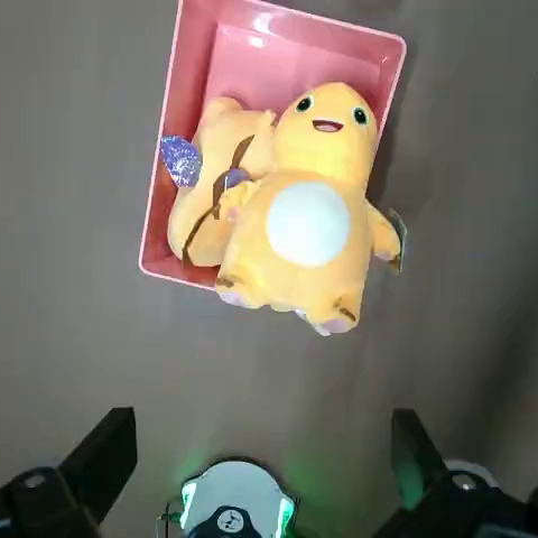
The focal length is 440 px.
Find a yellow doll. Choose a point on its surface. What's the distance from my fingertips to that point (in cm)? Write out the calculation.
Where the fingertips would meet: at (266, 416), depth ≈ 15.6 cm
Yellow doll: at (308, 230), depth ≈ 39.0 cm
Ahead = object depth − fingertip depth = 39.0 − 15.6 = 23.4 cm
Right of the fingertips ≈ 2.5 cm
Down from the fingertips ≈ -9.1 cm
Total distance = √(ahead² + right² + down²) = √(23.4² + 2.5² + (-9.1)²) = 25.2 cm
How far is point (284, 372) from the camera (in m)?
0.665
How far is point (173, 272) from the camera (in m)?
0.532
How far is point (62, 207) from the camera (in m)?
0.616
